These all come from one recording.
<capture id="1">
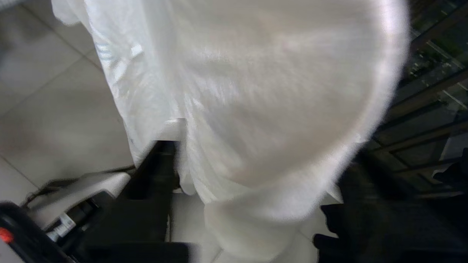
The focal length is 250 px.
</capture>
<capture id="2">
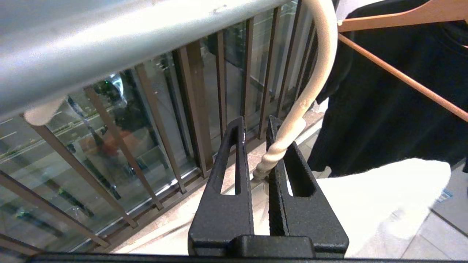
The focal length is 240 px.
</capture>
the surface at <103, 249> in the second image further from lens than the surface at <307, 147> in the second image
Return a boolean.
false
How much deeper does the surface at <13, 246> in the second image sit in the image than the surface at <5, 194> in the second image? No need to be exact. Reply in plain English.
Close to 9 centimeters.
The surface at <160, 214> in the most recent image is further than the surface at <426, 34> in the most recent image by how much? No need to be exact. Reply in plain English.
59 centimeters.
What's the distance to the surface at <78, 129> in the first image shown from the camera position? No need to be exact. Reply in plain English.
Depth: 116 centimeters.
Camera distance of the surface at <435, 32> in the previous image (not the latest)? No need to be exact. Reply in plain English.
Roughly 54 centimeters from the viewpoint.
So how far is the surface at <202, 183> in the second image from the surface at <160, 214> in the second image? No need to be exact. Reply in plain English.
About 24 centimeters apart.
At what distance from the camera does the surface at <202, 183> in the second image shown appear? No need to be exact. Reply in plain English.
Somewhere near 117 centimeters.
